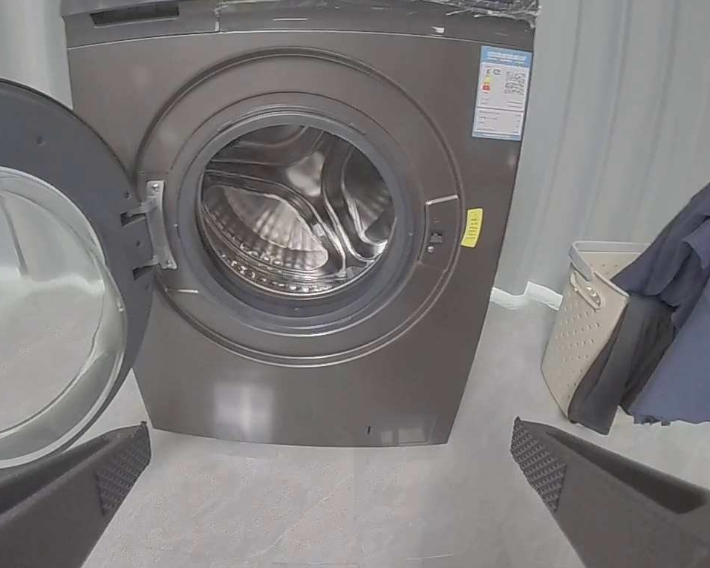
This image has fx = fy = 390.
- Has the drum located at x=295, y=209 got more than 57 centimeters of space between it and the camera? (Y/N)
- Y.
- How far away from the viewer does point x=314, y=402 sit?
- 67.1 centimeters.
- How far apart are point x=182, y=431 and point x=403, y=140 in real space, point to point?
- 68.3 centimeters.
